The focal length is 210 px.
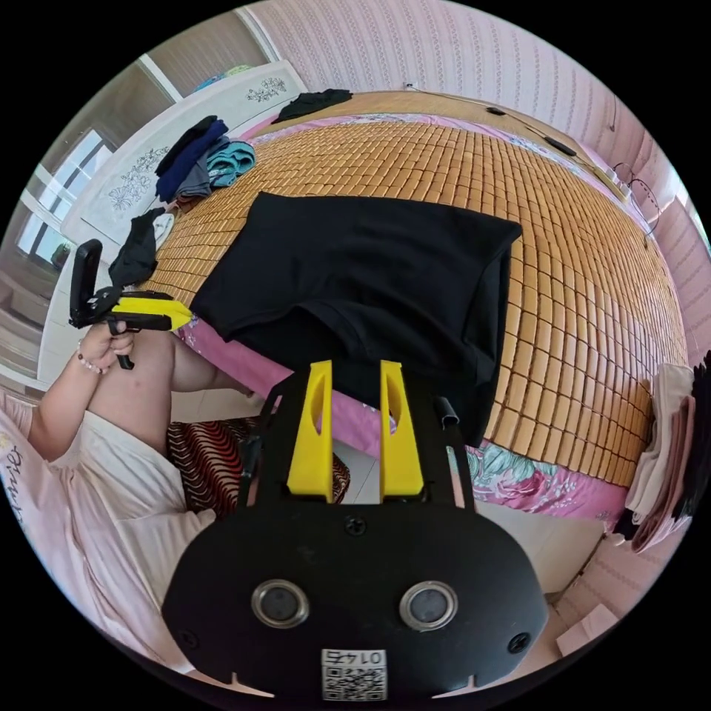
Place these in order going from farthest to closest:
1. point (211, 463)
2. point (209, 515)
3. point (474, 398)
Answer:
point (211, 463) → point (209, 515) → point (474, 398)

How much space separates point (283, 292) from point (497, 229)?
319 millimetres

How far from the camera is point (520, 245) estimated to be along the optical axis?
0.23 meters

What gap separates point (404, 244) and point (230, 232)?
409mm

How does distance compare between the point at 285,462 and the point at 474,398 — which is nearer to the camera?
the point at 285,462

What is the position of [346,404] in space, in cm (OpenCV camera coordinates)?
(-1.2, 4.8, 23.8)

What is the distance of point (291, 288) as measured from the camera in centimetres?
28.2

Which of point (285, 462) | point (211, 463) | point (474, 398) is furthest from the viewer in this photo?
point (211, 463)

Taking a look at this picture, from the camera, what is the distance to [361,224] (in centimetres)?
28.5

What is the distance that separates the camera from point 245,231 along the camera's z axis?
33.4cm

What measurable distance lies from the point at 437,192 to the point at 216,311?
455mm

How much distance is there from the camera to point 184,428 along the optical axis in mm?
331

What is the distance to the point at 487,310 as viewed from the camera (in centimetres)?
20.7

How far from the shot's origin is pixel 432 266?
239 millimetres

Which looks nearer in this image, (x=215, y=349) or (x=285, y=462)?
(x=285, y=462)

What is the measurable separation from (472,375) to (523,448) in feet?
0.37

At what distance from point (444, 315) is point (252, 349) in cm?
25.7

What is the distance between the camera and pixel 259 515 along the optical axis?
4.4 centimetres

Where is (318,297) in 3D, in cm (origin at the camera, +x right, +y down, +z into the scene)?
(-5.3, -8.7, 26.8)

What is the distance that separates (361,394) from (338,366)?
0.04 m

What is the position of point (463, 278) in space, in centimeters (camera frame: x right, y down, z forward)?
(13.1, -10.4, 22.6)

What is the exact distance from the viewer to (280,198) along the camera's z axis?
1.123 ft
